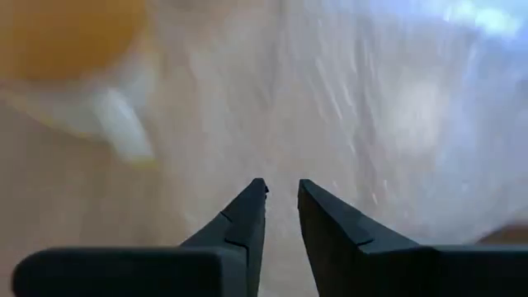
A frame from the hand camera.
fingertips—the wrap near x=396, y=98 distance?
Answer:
about 19.4cm
